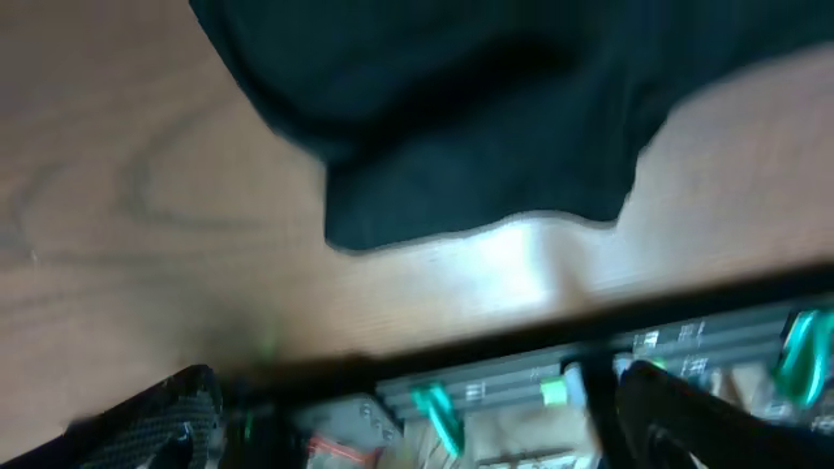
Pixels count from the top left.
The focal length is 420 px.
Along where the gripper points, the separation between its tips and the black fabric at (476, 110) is 11.7 cm.
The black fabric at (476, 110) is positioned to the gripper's right.
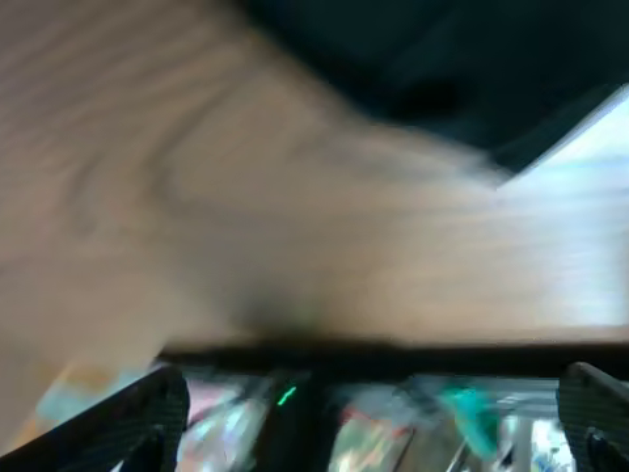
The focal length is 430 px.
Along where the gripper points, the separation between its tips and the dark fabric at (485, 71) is 6.5 cm.
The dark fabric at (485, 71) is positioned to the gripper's right.
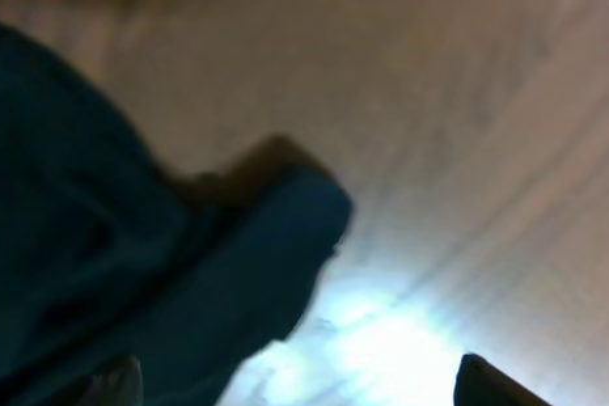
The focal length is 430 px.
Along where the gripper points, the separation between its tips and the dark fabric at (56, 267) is 11.3 cm.
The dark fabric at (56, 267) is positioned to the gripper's left.
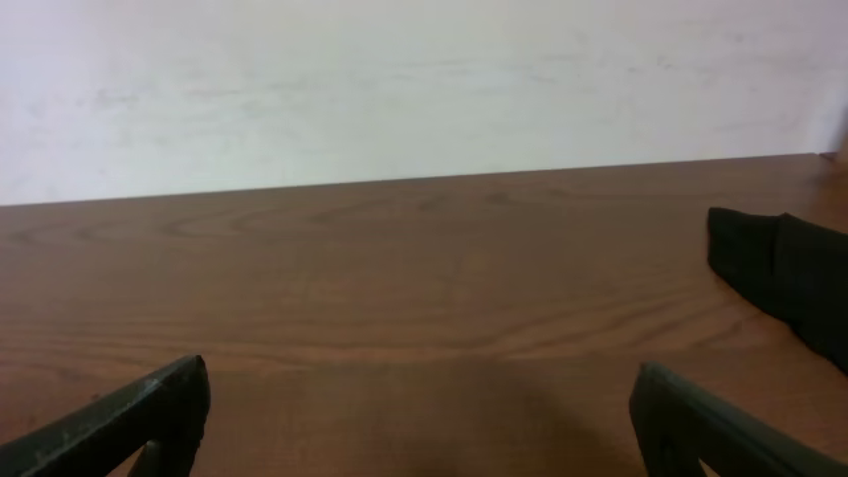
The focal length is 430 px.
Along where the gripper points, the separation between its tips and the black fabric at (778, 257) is 28.0 cm.
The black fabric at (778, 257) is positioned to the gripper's right.
